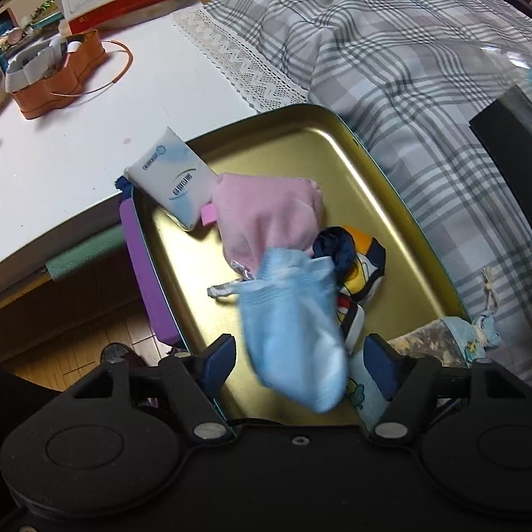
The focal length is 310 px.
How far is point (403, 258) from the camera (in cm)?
25.7
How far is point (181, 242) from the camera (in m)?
0.239
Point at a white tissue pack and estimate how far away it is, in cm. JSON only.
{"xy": [172, 174], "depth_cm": 21.0}
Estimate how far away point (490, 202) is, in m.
0.206
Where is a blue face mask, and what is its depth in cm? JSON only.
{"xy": [291, 330], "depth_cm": 14.4}
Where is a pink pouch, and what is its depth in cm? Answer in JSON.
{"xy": [261, 212], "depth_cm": 20.3}
